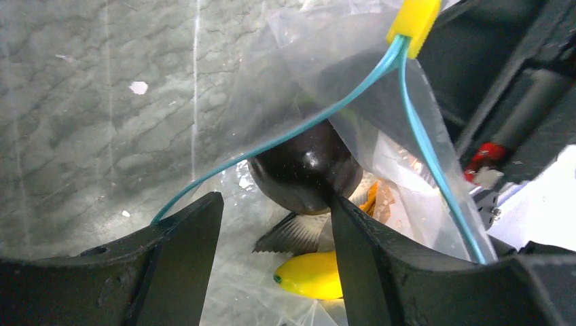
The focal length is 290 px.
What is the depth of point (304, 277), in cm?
20.6
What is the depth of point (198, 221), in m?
0.109
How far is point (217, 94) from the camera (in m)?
0.164
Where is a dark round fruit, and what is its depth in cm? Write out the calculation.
Position in the image: (308, 169)
Endpoints: (267, 196), (351, 152)
Size in the image = sqrt((351 - 267)^2 + (196 - 152)^2) = 95 px
Real size ≈ 4.8 cm
Distance = focal length * real size / size in the image = 290 * 4.8 / 95 = 14.7 cm
